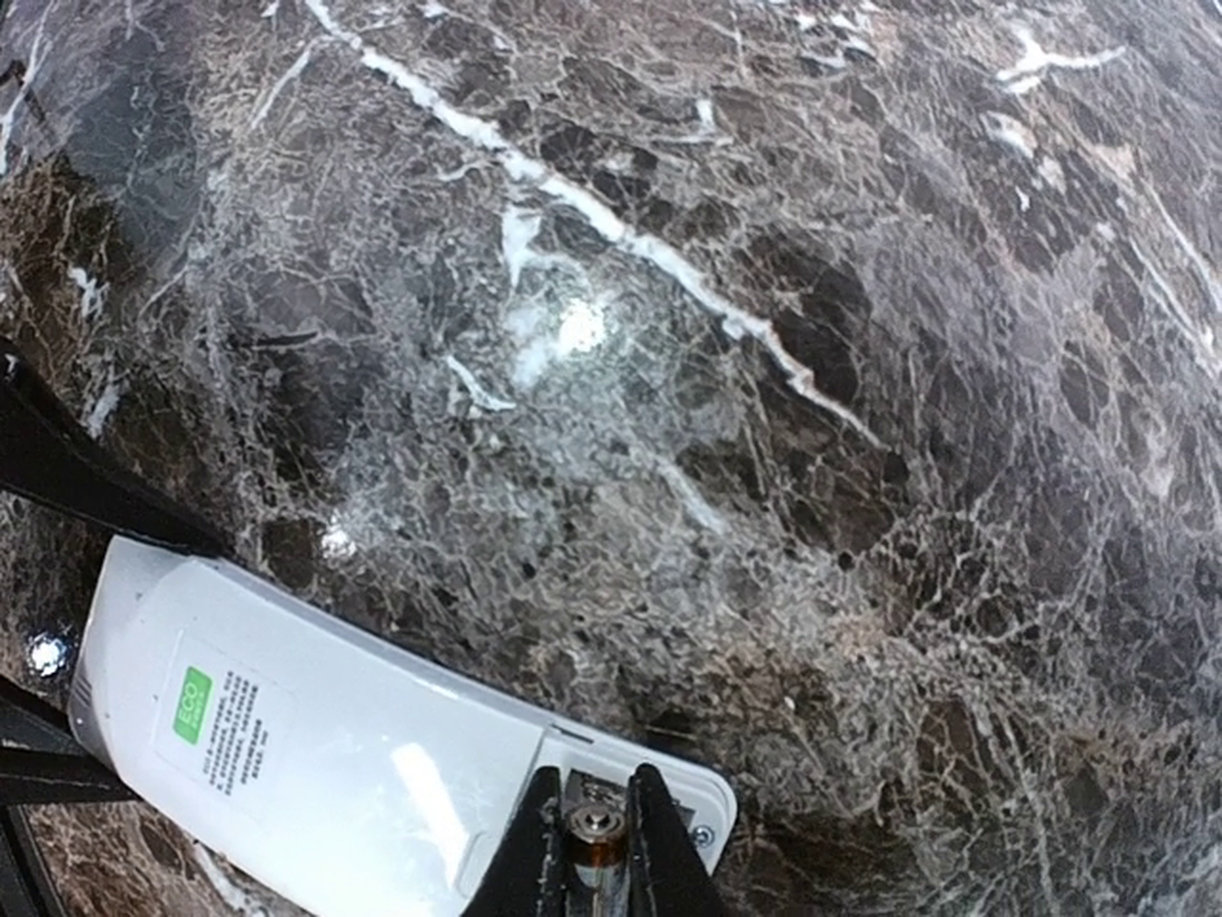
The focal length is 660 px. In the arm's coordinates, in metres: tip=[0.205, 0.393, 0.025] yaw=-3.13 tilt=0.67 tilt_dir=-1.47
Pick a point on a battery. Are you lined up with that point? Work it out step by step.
Battery: pixel (598, 822)
Where the gripper would land if it went straight down: (603, 765)
Offset right in the image ~ 0.002 m
Offset up in the image ~ 0.000 m
Image right, in the arm's axes = (cos(yaw), sin(yaw)) = (cos(-3.13), sin(-3.13)) = (-1.000, -0.012)
Image up, in the arm's axes = (-sin(yaw), cos(yaw)) = (0.012, -1.000)
Move = offset right * image right + offset up * image up = 0.002 * (-1.000, -0.012) + 0.000 * (0.012, -1.000) = (-0.002, 0.000) m
New position = tip + move = (0.205, 0.393) + (-0.002, 0.000) = (0.203, 0.393) m
Distance to move = sqrt((-0.002)**2 + 0.000**2) = 0.002 m
Lined up (within 0.02 m)? 0.002 < 0.02, so yes
